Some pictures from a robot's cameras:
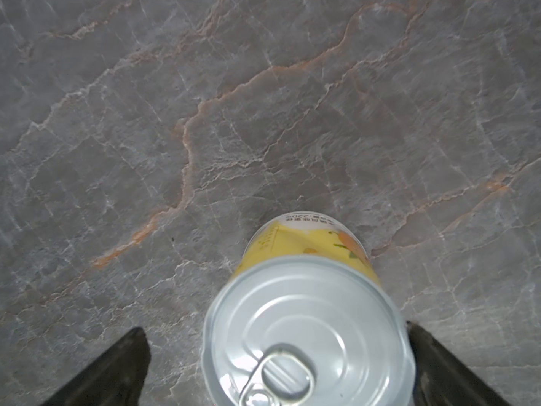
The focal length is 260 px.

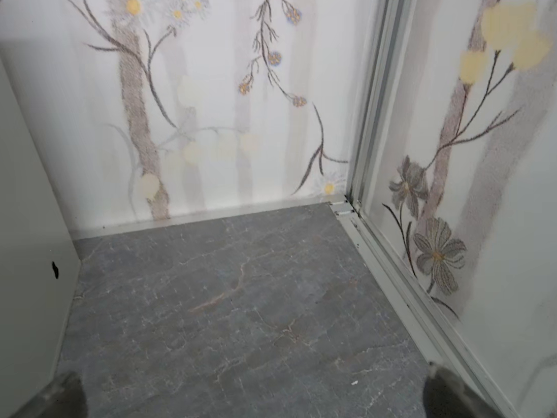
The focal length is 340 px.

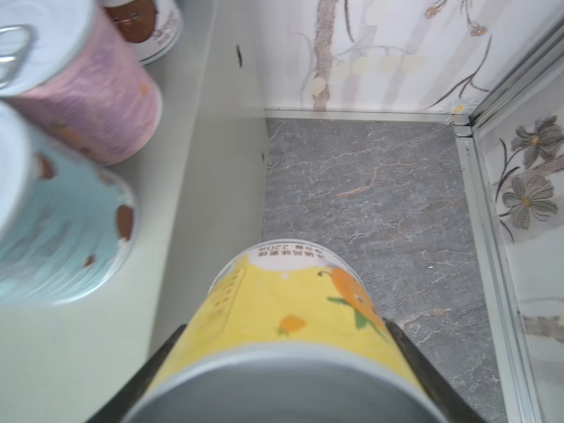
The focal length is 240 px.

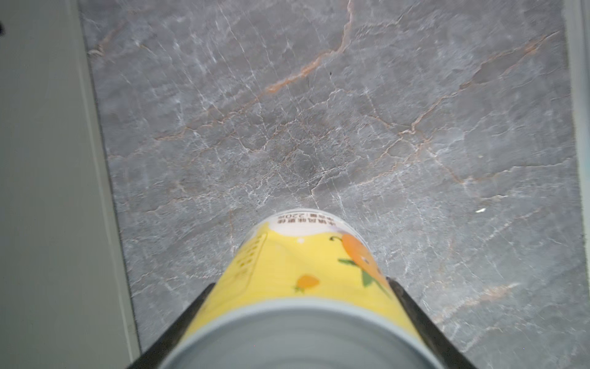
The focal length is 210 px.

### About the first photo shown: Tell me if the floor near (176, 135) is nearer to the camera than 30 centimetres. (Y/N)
Y

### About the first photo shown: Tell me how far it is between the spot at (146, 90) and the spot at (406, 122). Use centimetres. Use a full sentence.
The actual distance between the spot at (146, 90) and the spot at (406, 122) is close to 14.0 centimetres.

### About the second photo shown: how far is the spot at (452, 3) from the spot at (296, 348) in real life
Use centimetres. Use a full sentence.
A string stretched from the spot at (296, 348) to the spot at (452, 3) would measure 44.2 centimetres.

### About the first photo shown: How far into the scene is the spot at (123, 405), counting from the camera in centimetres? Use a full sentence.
The spot at (123, 405) has a depth from the camera of 8.7 centimetres.

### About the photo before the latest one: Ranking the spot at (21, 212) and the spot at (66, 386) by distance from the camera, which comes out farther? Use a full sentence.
Of the spot at (21, 212) and the spot at (66, 386), the camera is farther from the spot at (66, 386).

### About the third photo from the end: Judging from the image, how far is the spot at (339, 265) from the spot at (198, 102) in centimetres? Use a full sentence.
In the real scene, the spot at (339, 265) and the spot at (198, 102) are separated by 32.8 centimetres, point to point.

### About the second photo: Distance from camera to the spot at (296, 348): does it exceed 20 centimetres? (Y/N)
Y

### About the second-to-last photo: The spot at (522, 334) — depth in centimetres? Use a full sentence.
As far as I can tell, the spot at (522, 334) is 46.2 centimetres from the camera.

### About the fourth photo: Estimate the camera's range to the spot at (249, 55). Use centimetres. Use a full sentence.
The estimated depth of the spot at (249, 55) from the camera is 18.8 centimetres.

